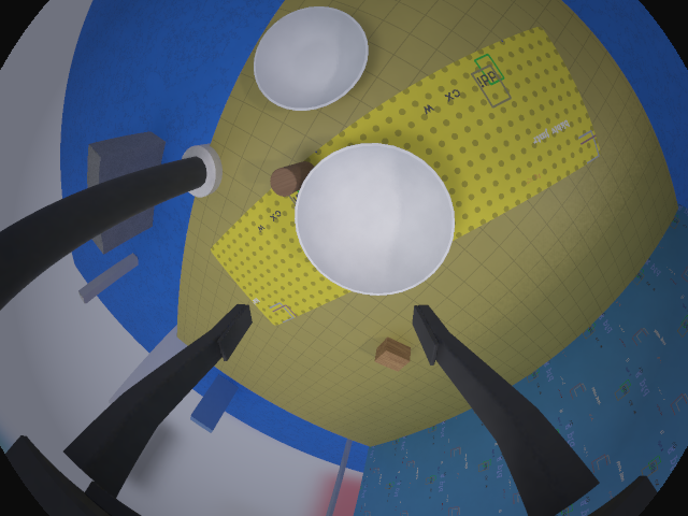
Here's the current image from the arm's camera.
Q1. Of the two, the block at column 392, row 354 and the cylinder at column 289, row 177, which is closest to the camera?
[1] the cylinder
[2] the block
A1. [1] the cylinder

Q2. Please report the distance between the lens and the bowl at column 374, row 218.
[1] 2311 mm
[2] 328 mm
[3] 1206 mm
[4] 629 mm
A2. [2] 328 mm

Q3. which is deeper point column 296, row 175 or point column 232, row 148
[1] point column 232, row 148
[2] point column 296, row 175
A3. [1] point column 232, row 148

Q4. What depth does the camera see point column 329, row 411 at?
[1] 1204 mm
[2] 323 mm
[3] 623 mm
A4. [3] 623 mm

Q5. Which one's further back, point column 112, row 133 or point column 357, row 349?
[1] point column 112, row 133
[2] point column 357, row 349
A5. [1] point column 112, row 133

